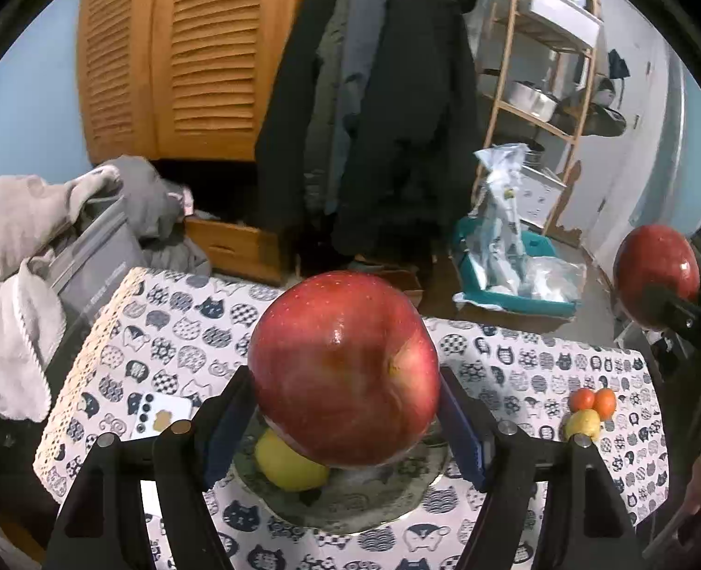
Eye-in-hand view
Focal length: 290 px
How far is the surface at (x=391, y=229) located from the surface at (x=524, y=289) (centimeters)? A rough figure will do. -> 36 cm or so.
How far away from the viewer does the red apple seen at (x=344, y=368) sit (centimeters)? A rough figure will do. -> It's roughly 7 cm from the lens.
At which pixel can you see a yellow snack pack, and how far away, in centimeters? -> I don't see a yellow snack pack.
